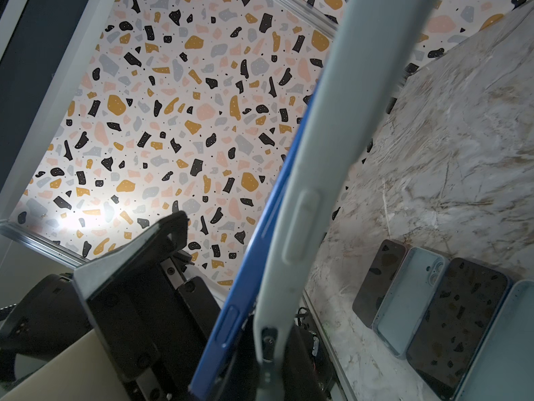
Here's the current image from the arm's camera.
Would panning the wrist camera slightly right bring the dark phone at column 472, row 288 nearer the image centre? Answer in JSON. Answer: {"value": "yes"}
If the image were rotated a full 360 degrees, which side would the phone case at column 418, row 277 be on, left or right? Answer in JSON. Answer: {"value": "right"}
